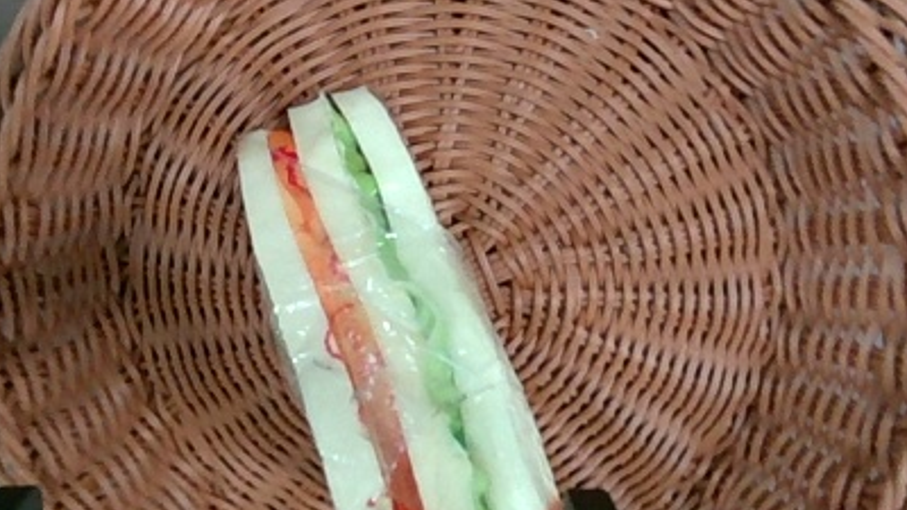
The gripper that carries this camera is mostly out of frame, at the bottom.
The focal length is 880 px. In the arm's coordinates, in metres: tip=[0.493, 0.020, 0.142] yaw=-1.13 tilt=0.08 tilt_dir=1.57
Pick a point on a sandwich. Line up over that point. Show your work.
Sandwich: pixel (393, 370)
Going straight down, the gripper lands at: (338, 414)
Offset right in the picture ≈ 0.013 m
Offset up in the picture ≈ 0.009 m
Picture right, in the arm's axes = (cos(yaw), sin(yaw)) = (cos(-1.13), sin(-1.13)) = (0.427, -0.904)
Picture up, in the arm's axes = (-sin(yaw), cos(yaw)) = (0.904, 0.427)
Move = offset right * picture right + offset up * picture up = 0.013 * (0.427, -0.904) + 0.009 * (0.904, 0.427) = (0.014, -0.008) m
New position = tip + move = (0.493, 0.020) + (0.014, -0.008) = (0.507, 0.012) m
Length of the move = sqrt(0.014^2 + (-0.008)^2) = 0.016 m
Already lined up (within 0.02 m)? 0.016 < 0.02, so yes
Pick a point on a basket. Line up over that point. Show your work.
Basket: pixel (733, 51)
Going straight down, the gripper lands at: (338, 414)
Offset right in the picture ≈ 0.113 m
Offset up in the picture ≈ 0.088 m
Picture right, in the arm's axes = (cos(yaw), sin(yaw)) = (cos(-1.13), sin(-1.13)) = (0.427, -0.904)
Picture up, in the arm's axes = (-sin(yaw), cos(yaw)) = (0.904, 0.427)
Move = offset right * picture right + offset up * picture up = 0.113 * (0.427, -0.904) + 0.088 * (0.904, 0.427) = (0.128, -0.065) m
New position = tip + move = (0.493, 0.020) + (0.128, -0.065) = (0.621, -0.045) m
Length of the move = sqrt(0.128^2 + (-0.065)^2) = 0.144 m
Already lined up (within 0.02 m)? 0.144 >= 0.02, so no
